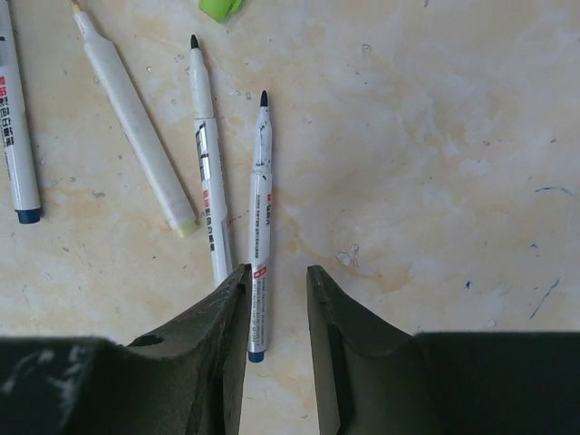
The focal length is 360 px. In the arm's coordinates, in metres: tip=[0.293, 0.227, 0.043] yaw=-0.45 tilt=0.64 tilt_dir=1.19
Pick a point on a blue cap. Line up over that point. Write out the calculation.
Blue cap: pixel (27, 217)
Going straight down, the gripper lands at: (284, 246)
Offset right in the picture ≈ -0.126 m
Offset up in the picture ≈ 0.013 m
Picture right, in the arm's axes = (cos(yaw), sin(yaw)) = (cos(-0.45), sin(-0.45)) = (0.900, -0.435)
Picture up, in the arm's axes = (-sin(yaw), cos(yaw)) = (0.435, 0.900)
Move = offset right * picture right + offset up * picture up = -0.126 * (0.900, -0.435) + 0.013 * (0.435, 0.900) = (-0.108, 0.067) m
New position = tip + move = (0.293, 0.227) + (-0.108, 0.067) = (0.185, 0.294) m
Distance to move = sqrt((-0.108)^2 + 0.067^2) = 0.127 m
Lined up already (within 0.02 m)? 0.127 >= 0.02, so no
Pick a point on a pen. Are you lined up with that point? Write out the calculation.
Pen: pixel (206, 127)
Going straight down, the gripper lands at: (284, 246)
Offset right in the picture ≈ -0.034 m
Offset up in the picture ≈ 0.057 m
Picture right, in the arm's axes = (cos(yaw), sin(yaw)) = (cos(-0.45), sin(-0.45)) = (0.900, -0.435)
Picture up, in the arm's axes = (-sin(yaw), cos(yaw)) = (0.435, 0.900)
Move = offset right * picture right + offset up * picture up = -0.034 * (0.900, -0.435) + 0.057 * (0.435, 0.900) = (-0.006, 0.066) m
New position = tip + move = (0.293, 0.227) + (-0.006, 0.066) = (0.287, 0.293) m
Distance to move = sqrt((-0.006)^2 + 0.066^2) = 0.066 m
Lined up (within 0.02 m)? 0.066 >= 0.02, so no
